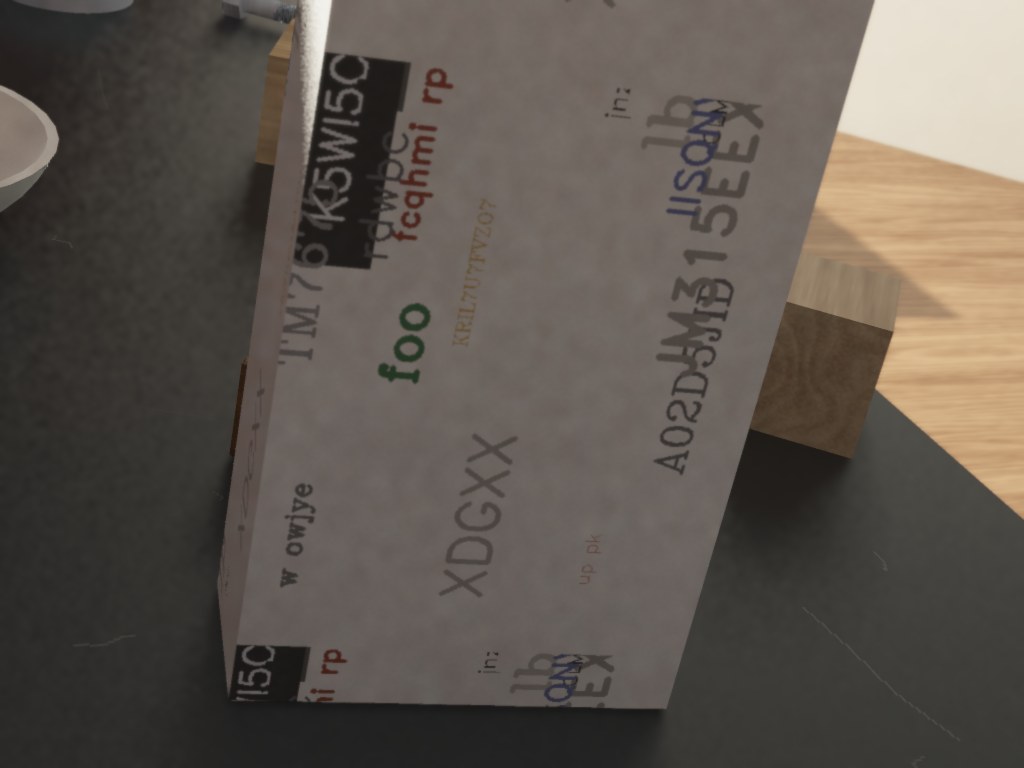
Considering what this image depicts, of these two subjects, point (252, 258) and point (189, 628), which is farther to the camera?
point (252, 258)

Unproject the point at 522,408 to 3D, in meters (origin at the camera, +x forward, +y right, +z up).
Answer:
(0.305, 0.002, -0.004)

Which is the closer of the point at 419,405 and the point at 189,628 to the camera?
the point at 419,405

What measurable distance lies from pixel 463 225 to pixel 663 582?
0.087m

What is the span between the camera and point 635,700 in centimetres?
34.4

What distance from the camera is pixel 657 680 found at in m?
0.343

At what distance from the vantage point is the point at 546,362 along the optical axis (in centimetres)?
30.1

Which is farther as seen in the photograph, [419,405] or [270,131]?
[270,131]

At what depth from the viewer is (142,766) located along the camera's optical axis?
0.999 feet

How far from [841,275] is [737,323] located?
17.3 cm

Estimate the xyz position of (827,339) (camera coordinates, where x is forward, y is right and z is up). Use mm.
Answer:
(448, 82, 12)

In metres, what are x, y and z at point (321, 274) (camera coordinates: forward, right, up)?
(0.284, -0.031, 0.018)

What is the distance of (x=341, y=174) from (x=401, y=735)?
4.38 inches

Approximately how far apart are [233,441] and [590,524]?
0.366 feet

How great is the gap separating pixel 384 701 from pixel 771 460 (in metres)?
0.156

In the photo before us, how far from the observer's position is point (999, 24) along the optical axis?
2873 millimetres

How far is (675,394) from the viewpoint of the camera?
0.310 meters

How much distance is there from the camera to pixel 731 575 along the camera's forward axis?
1.303ft

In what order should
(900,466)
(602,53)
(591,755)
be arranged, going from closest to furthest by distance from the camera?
(602,53), (591,755), (900,466)

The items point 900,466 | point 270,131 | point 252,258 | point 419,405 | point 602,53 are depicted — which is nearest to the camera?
point 602,53

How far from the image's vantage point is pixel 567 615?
330 millimetres

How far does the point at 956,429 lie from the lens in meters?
2.058

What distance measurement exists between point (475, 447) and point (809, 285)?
7.02 inches
